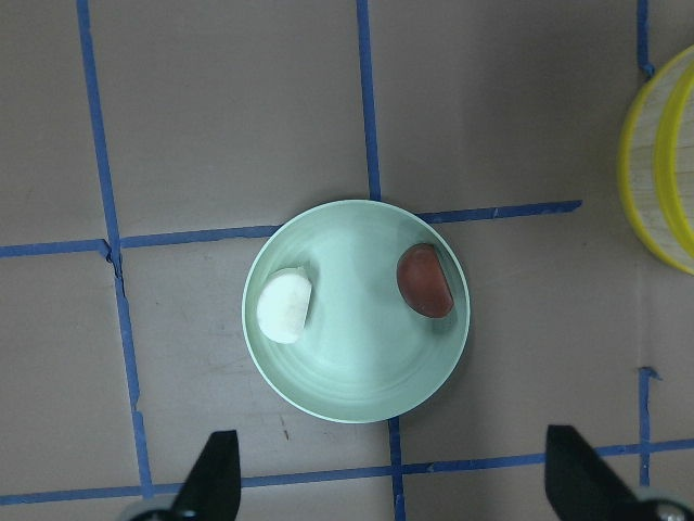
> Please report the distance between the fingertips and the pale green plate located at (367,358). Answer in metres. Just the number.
0.310
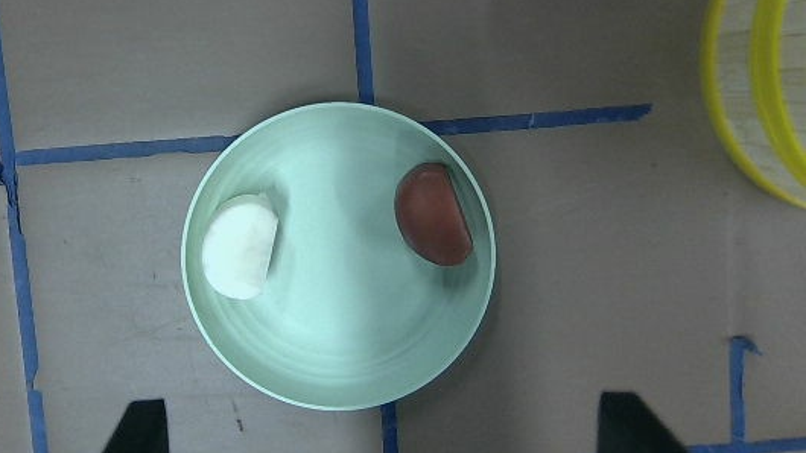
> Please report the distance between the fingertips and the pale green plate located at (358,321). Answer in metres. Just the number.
0.319
